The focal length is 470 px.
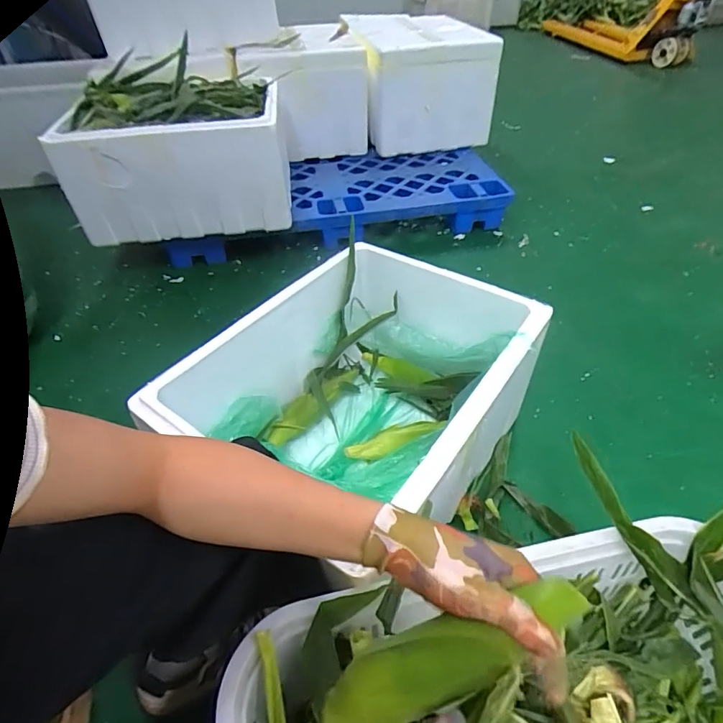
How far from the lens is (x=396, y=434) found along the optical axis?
928mm

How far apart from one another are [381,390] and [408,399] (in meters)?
0.068

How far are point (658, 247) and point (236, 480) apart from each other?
5.831ft

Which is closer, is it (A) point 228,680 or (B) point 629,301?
(A) point 228,680

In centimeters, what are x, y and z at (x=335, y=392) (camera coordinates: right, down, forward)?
(-5.8, 6.7, 102.9)

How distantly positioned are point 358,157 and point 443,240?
0.471m

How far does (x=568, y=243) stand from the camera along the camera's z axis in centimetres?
160.8

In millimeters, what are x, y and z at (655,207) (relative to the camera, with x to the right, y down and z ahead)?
(1168, -612, 1852)

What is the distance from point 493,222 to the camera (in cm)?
165.4

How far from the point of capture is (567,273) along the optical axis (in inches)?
58.38

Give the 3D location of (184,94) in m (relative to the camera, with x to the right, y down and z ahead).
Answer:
(-0.456, -0.687, 1.201)

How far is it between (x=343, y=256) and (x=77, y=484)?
0.763 meters

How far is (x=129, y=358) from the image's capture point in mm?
1218

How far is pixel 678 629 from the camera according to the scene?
2.014 ft

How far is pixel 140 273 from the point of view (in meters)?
1.466

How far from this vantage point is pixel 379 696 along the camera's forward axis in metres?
0.341

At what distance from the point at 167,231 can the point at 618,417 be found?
126.5 centimetres

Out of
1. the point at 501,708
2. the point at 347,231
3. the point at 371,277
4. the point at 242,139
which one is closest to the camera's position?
the point at 501,708

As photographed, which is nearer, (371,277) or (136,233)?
(371,277)

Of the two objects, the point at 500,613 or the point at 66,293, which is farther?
the point at 66,293

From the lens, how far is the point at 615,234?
5.493 feet

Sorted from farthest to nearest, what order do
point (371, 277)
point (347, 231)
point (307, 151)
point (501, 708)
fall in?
1. point (307, 151)
2. point (347, 231)
3. point (371, 277)
4. point (501, 708)

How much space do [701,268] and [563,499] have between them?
109.9 centimetres
